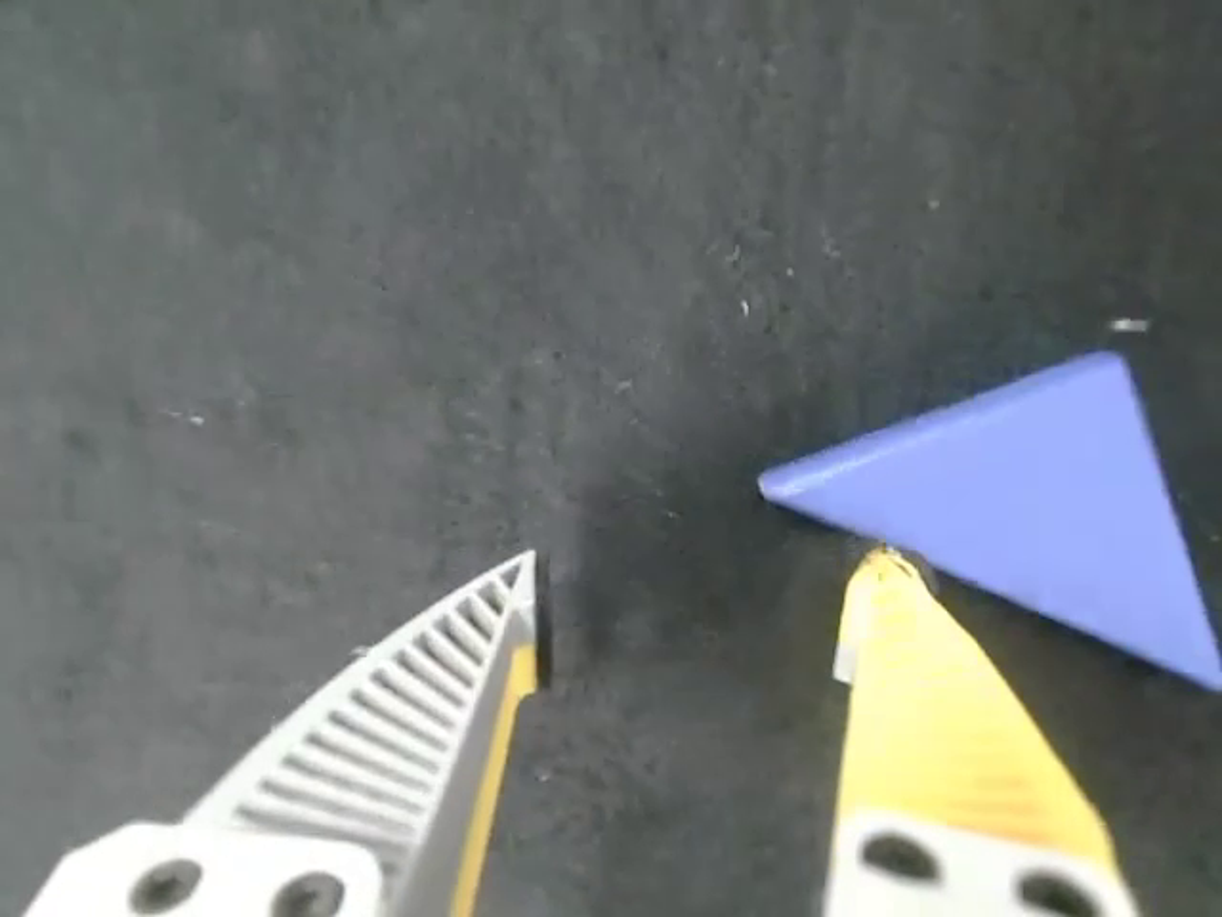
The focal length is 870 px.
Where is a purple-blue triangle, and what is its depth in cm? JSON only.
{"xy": [1028, 488], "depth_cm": 11.6}
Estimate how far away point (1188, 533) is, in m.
0.123
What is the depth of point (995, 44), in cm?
11.4
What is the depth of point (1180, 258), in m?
0.117
